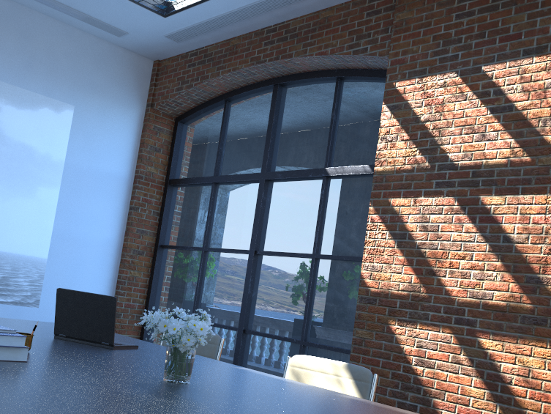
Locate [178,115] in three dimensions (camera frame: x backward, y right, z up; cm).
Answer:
(-831, -124, 117)

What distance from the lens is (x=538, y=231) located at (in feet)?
14.2

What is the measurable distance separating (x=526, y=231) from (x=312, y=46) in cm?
285

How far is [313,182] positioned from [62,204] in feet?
9.73

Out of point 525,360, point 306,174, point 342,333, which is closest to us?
point 525,360

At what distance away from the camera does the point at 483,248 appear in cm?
456

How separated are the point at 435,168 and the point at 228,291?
9.79 feet

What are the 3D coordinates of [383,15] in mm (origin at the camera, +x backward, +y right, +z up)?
(-5716, 922, 1649)

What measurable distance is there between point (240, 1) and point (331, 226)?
233 cm

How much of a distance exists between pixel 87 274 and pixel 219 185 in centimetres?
189

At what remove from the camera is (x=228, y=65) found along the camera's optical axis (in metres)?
7.16

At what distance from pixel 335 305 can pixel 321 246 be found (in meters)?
0.60

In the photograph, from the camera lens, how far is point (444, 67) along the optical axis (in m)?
5.12

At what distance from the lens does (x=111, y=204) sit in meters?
7.82

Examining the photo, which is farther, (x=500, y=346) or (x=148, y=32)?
(x=148, y=32)

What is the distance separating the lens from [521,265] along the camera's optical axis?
4348 mm

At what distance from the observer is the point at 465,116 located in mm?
4895

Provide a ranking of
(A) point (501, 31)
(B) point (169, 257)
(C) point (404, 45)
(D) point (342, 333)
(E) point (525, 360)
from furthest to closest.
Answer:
(B) point (169, 257) > (D) point (342, 333) > (C) point (404, 45) > (A) point (501, 31) > (E) point (525, 360)

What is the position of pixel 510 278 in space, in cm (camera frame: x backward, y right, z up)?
(-438, 156, -48)

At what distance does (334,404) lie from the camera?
2622 mm

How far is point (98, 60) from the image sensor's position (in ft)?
25.3

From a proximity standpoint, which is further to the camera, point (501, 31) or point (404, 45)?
point (404, 45)

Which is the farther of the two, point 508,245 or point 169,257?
point 169,257
